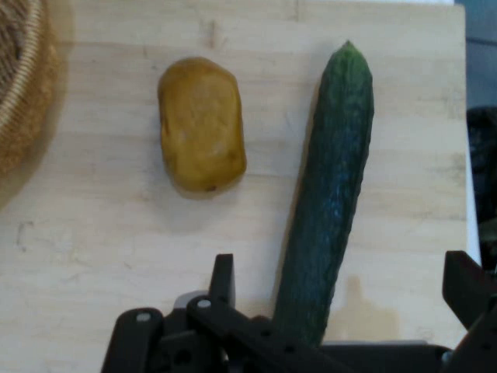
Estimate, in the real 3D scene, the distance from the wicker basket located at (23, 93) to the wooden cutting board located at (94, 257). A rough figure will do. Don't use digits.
Twelve centimetres.
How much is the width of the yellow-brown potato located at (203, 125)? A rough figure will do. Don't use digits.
Five centimetres.
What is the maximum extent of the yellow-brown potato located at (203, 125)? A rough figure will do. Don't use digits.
Nine centimetres.
